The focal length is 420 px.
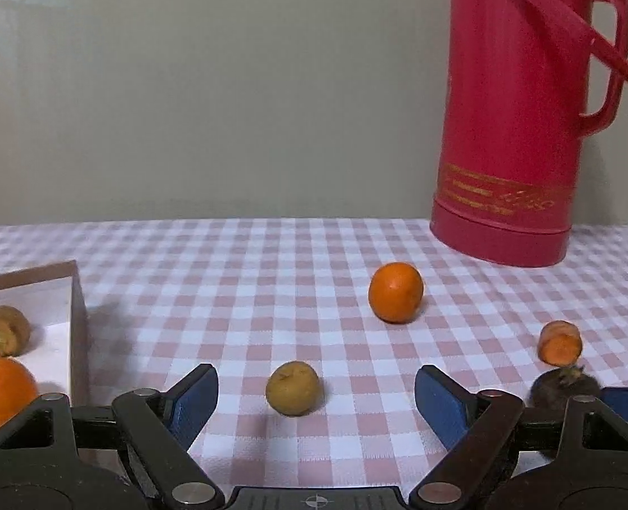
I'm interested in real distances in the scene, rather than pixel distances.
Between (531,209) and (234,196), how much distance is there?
12.59 inches

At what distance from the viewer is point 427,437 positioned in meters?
0.183

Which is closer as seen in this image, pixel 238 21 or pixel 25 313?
pixel 25 313

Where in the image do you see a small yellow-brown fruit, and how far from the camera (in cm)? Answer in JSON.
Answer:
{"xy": [294, 387], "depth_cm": 18.9}

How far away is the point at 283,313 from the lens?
28.2cm

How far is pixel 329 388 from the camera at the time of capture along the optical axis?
0.710 feet

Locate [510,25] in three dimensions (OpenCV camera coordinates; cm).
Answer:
(16.2, -19.1, 28.1)

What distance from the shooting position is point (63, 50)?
39.3 centimetres

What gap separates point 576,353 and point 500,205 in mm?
166

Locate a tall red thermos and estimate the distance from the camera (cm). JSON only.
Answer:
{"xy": [518, 107], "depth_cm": 30.8}

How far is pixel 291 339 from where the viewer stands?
256 millimetres

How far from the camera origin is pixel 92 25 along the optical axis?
0.385 meters

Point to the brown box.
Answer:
(77, 326)

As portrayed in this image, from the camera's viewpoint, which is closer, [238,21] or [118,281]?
[118,281]

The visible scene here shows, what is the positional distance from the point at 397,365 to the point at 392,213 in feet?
0.938

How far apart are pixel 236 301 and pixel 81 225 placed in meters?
0.256

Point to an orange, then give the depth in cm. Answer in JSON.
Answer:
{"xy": [395, 298], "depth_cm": 25.9}

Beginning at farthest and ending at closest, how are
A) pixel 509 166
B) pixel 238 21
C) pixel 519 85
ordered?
pixel 238 21 → pixel 509 166 → pixel 519 85

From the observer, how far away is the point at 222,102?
1.425 feet

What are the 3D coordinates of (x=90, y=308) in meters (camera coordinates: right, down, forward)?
(-0.166, 0.038, 0.278)

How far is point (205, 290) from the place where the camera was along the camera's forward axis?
0.307 m
